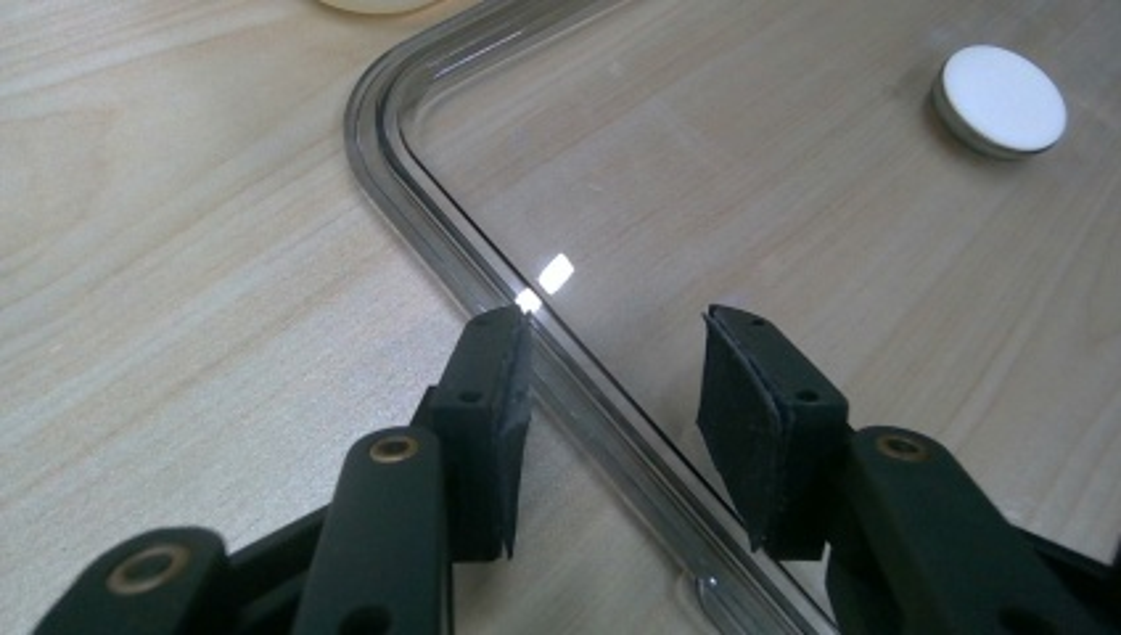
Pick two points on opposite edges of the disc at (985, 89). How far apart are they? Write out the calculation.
Real span ≈ 3.9 cm
Edge pixels: (951, 55), (1045, 149)
Apparent span = √((1045 - 951)² + (149 - 55)²) = 133 px
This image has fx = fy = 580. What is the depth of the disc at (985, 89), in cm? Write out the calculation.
Depth = focal length × real span / apparent span = 580 × 3.9 / 133 = 17.0 cm
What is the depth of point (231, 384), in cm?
10.5
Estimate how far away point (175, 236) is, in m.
0.114
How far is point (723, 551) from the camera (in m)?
0.094
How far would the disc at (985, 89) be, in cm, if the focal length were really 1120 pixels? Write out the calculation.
Depth = focal length × real span / apparent span = 1120 × 3.9 / 133 = 32.8 cm
